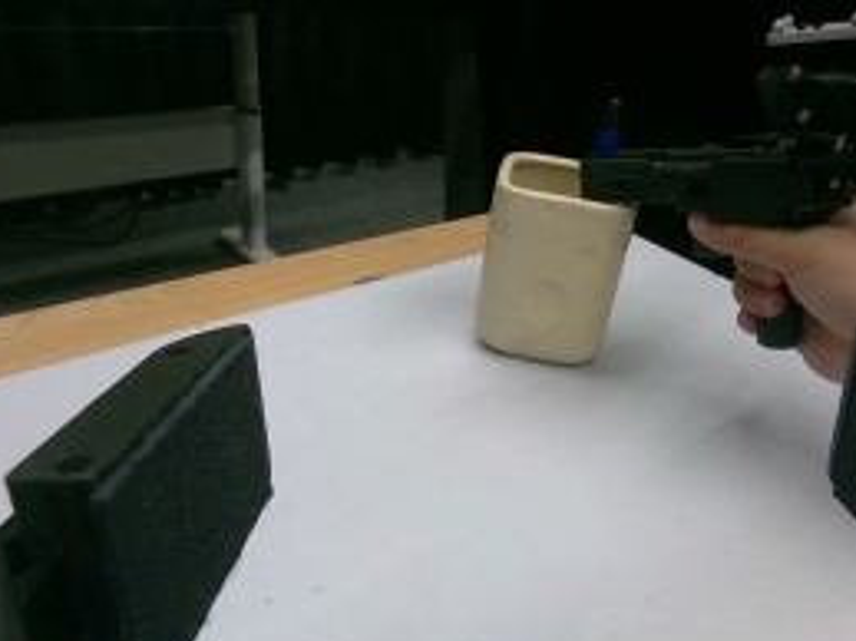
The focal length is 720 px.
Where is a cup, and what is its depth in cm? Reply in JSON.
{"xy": [560, 236], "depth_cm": 40.0}
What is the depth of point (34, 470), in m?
0.066
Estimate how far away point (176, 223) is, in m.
2.066
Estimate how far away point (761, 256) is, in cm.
35.9
